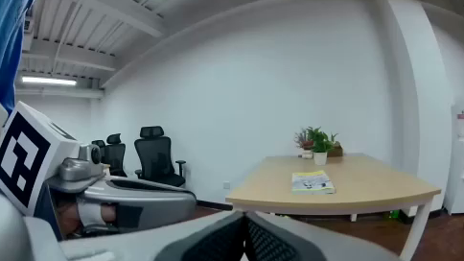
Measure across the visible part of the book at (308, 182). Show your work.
Physical size ≈ 19.2 cm
Endpoints: (291, 182), (331, 182)
Apparent size = 331 − 291 = 40 px
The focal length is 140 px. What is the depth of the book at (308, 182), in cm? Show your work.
Distance from the camera = focal length × physical size / apparent size = 140 × 19.2 / 40 = 67.2 cm
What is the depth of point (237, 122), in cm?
169.5
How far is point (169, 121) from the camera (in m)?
2.067
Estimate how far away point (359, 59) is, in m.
1.180
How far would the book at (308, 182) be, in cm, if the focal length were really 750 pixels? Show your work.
Distance from the camera = focal length × physical size / apparent size = 750 × 19.2 / 40 = 360.0 cm
